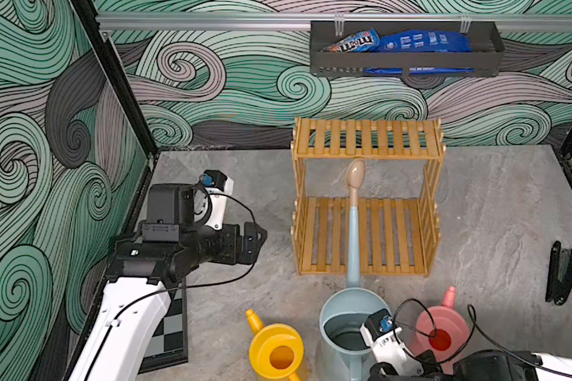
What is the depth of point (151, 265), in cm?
52.5
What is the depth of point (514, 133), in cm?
124.0
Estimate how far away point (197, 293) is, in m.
0.957
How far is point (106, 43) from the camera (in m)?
0.999
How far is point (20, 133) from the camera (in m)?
0.778
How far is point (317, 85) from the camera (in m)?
1.133
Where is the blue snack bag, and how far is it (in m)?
(404, 40), 0.941 m
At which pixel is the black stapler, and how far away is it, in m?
(565, 263), 0.976 m
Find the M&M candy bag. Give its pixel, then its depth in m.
(367, 41), 0.934 m
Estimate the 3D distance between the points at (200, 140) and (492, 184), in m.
0.820
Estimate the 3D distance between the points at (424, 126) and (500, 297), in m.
0.407
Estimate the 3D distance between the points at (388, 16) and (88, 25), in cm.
65.5
